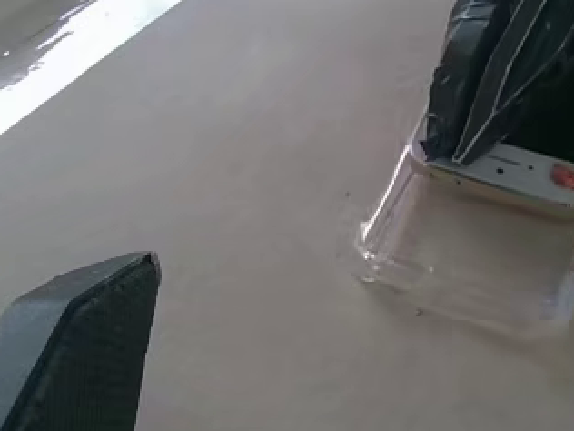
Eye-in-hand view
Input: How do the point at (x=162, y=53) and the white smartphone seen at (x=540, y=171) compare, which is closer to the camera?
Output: the white smartphone seen at (x=540, y=171)
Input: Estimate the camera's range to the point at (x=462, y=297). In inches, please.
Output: 6.9 in
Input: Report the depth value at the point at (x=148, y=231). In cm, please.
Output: 19.9 cm
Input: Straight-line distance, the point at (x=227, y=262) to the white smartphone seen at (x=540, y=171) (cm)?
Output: 8.9 cm
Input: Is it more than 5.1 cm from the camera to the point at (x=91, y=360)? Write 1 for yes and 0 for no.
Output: 1
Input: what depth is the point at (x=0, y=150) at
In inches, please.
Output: 9.0 in
